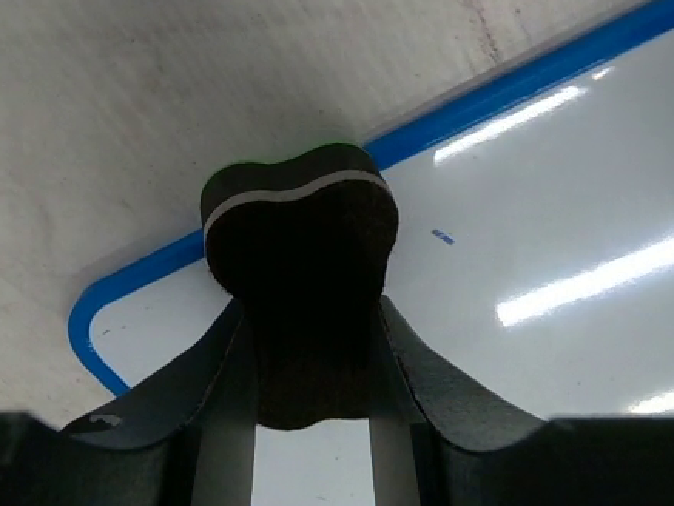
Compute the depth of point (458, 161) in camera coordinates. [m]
0.140 meters
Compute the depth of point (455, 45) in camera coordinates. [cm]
12.5 centimeters
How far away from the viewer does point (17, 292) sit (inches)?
6.5 inches
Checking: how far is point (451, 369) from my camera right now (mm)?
97 millimeters
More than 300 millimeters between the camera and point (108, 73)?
no
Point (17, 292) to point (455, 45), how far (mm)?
131 millimeters
